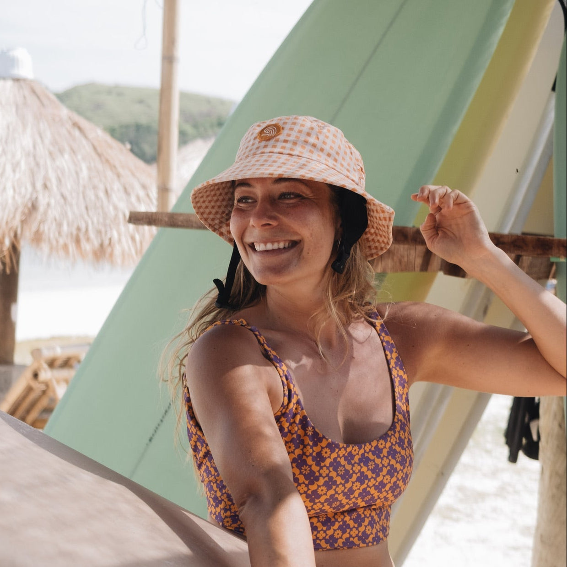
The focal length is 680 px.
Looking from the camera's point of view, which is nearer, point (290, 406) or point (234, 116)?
point (290, 406)

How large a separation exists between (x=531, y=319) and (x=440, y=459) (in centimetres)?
178

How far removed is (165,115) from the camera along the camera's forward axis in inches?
155

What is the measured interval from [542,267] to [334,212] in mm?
1262

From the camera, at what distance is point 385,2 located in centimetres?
229

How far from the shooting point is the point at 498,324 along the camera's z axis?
9.02 feet

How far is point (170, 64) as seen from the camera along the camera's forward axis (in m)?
3.91

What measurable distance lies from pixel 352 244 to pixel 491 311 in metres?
1.57

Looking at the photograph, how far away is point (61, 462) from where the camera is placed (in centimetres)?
85

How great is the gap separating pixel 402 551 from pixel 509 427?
3.39 ft

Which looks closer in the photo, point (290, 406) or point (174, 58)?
point (290, 406)

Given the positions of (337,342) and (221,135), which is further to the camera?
(221,135)

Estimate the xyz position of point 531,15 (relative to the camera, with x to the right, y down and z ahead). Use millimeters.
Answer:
(819, -886, 2234)

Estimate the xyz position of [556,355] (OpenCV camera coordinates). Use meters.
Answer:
(0.48, 0.13, 1.19)

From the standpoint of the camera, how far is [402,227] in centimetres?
166

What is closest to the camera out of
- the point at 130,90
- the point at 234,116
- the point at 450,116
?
the point at 450,116

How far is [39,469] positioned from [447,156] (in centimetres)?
169

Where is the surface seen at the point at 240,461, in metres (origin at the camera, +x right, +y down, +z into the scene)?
(-0.06, 0.25, 0.96)

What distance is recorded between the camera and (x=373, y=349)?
134 centimetres

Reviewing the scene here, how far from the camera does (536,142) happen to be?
2752 mm

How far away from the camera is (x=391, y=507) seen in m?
2.27

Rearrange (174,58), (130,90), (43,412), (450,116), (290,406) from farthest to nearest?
(130,90), (43,412), (174,58), (450,116), (290,406)

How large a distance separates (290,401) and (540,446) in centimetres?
250
